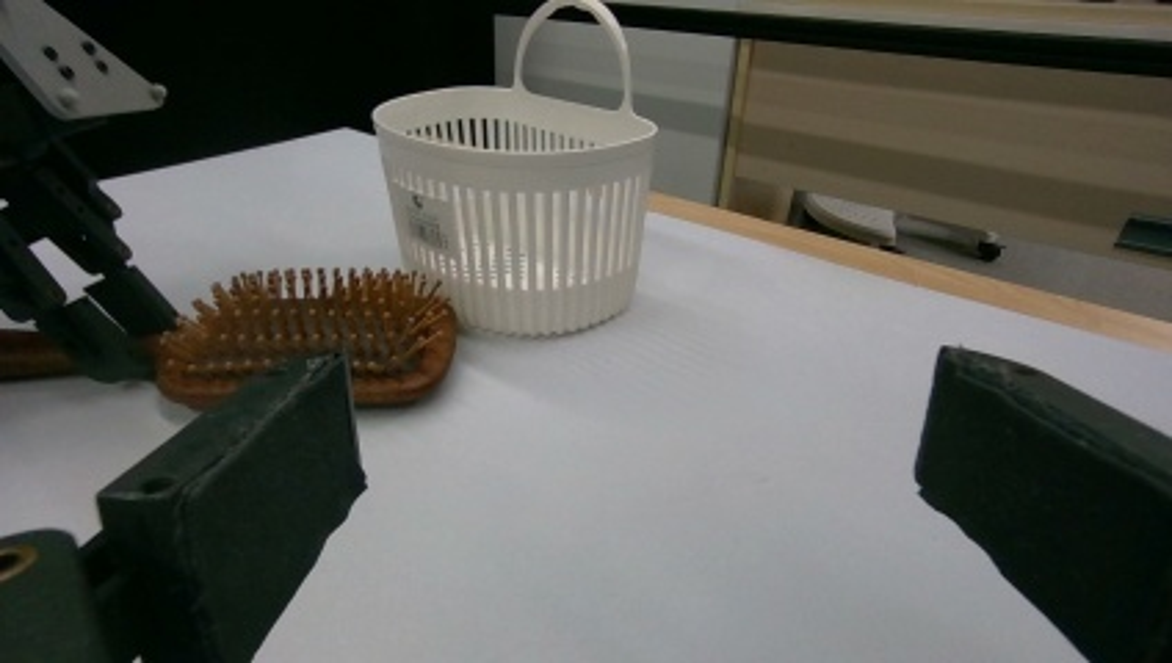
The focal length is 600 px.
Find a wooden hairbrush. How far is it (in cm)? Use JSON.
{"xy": [286, 313], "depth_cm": 28.7}
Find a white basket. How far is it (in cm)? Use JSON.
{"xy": [515, 167], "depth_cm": 26.2}
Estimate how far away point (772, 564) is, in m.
0.201
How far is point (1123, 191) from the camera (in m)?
1.091
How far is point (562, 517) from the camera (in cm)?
21.6
